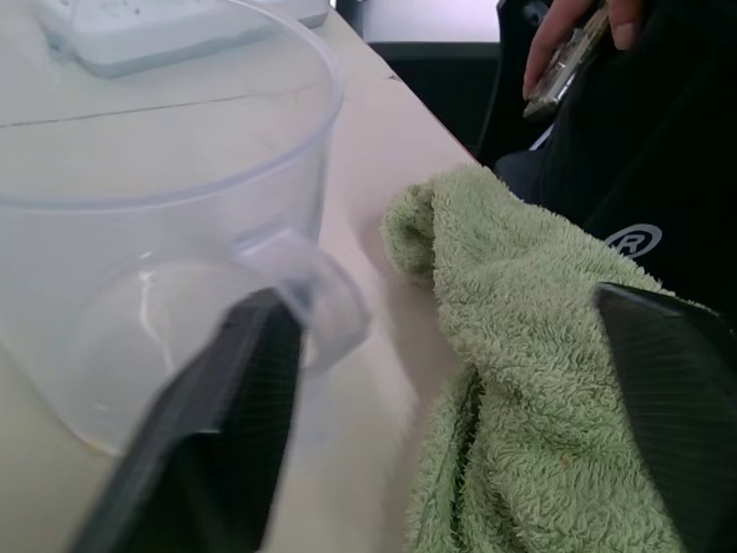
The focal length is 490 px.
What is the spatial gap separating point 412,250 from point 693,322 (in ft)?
0.458

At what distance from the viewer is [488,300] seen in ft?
0.529

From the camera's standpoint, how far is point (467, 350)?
15.5 cm

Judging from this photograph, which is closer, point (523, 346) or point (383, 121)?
point (523, 346)

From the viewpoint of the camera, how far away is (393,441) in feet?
0.554

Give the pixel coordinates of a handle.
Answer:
[333, 297]

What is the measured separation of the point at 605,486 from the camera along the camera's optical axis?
0.127 m

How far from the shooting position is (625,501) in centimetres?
12.4

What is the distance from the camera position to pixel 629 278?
16.7cm

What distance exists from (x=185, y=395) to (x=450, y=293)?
11.9 cm

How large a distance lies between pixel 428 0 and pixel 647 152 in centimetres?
64.9

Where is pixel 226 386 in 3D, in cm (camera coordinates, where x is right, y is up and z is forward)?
(-1.8, -1.4, 6.3)

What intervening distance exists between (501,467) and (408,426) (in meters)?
0.042

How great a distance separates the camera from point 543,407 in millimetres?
135

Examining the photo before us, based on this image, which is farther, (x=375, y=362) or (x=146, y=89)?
(x=146, y=89)

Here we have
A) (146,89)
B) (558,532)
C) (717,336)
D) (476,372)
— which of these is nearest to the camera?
(717,336)

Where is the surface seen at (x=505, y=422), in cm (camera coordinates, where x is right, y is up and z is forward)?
(4.0, -4.2, 14.2)

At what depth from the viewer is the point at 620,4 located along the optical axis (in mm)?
338

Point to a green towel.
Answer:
(540, 346)
